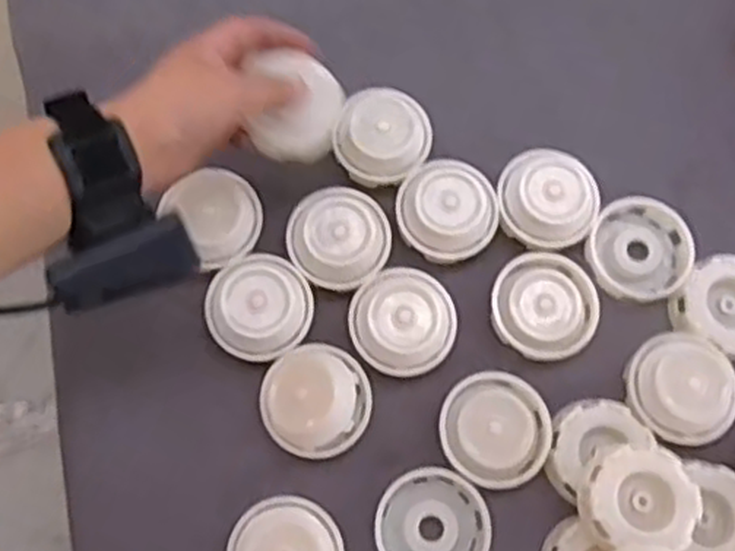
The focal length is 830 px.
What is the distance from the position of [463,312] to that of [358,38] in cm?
21.8

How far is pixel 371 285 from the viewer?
1.750 ft

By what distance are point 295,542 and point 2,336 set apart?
53.81 inches

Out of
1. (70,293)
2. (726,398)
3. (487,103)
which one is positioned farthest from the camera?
(487,103)

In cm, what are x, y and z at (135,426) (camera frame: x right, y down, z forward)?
(-14.8, 9.6, 52.8)

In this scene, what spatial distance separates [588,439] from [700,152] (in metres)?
0.237

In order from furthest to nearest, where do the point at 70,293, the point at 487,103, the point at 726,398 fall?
the point at 487,103 > the point at 726,398 > the point at 70,293

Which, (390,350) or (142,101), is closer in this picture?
(142,101)

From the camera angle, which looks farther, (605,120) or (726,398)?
(605,120)

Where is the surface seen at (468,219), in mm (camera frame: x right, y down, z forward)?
(65, -36, 536)

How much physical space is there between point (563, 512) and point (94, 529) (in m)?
0.290

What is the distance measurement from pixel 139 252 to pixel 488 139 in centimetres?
28.9

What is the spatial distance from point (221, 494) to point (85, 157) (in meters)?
0.224

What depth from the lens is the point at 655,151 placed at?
0.614 meters

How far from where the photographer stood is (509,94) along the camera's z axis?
62.6 cm

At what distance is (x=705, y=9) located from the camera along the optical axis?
64.4 centimetres

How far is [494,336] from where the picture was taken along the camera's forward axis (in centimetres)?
55.5

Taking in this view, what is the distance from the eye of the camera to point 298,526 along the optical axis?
1.579 feet

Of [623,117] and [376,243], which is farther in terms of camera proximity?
[623,117]

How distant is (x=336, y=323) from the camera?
549mm

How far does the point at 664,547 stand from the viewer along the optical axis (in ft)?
1.527

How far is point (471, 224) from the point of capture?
1.765 ft

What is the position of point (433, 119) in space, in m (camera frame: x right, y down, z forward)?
(0.048, -0.114, 0.603)
